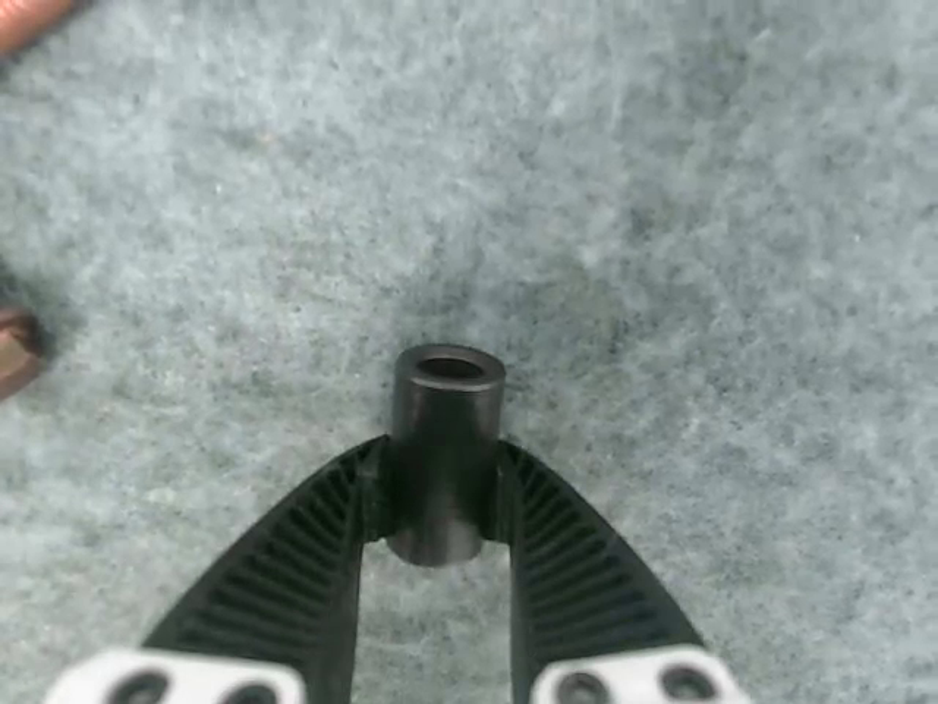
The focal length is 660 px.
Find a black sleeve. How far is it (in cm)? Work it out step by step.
Position in the image: (444, 426)
Edge pixels: (433, 567), (452, 344)
Span in pixels = sqrt((452 - 433)^2 + (567 - 344)^2) = 224 px
True span ≈ 3.9 cm
Distance = focal length * true span / span in pixels = 660 * 3.9 / 224 = 11.5 cm
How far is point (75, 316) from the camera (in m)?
0.12
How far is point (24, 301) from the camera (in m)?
0.12
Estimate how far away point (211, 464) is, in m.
0.13
